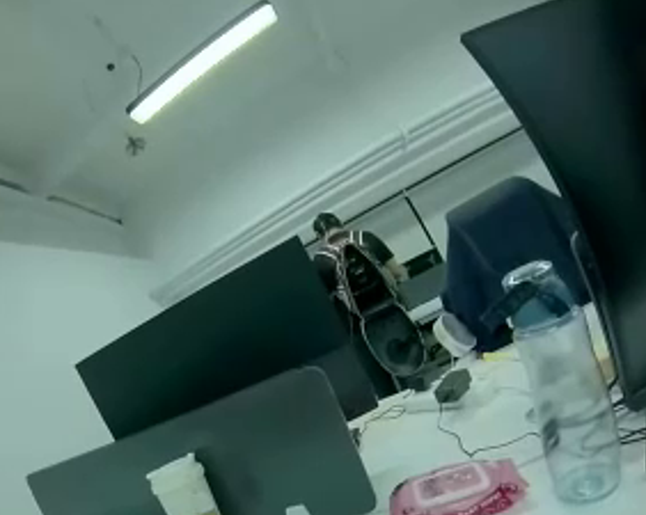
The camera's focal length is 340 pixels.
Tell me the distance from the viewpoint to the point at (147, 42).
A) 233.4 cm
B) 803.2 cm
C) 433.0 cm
A)
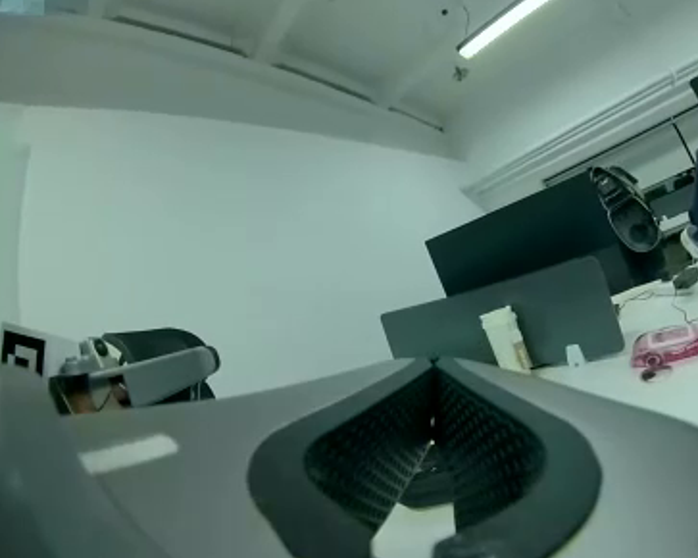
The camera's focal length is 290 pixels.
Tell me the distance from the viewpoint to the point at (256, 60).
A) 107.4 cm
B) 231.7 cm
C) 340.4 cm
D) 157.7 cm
B)
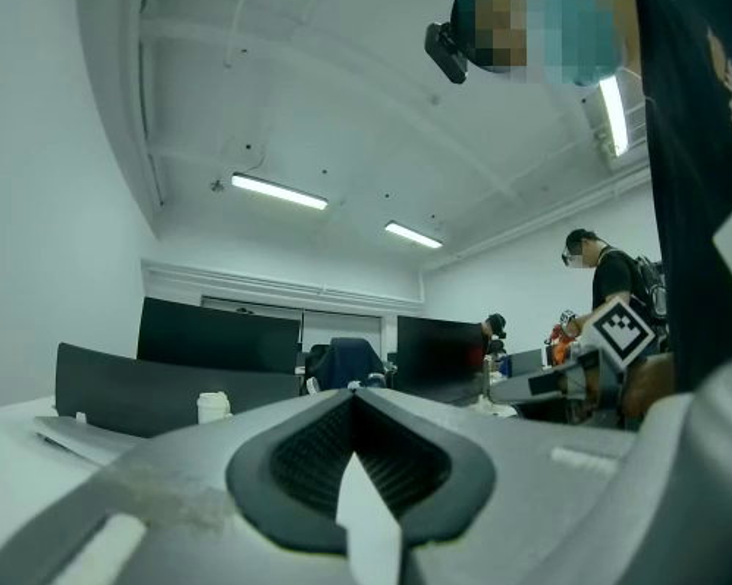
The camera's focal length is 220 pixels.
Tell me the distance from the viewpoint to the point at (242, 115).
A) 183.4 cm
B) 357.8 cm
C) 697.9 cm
A)
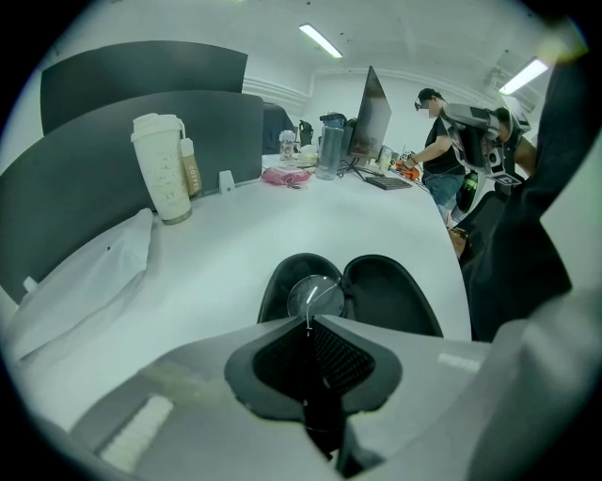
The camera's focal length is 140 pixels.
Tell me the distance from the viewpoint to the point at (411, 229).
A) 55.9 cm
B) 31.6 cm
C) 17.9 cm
B)
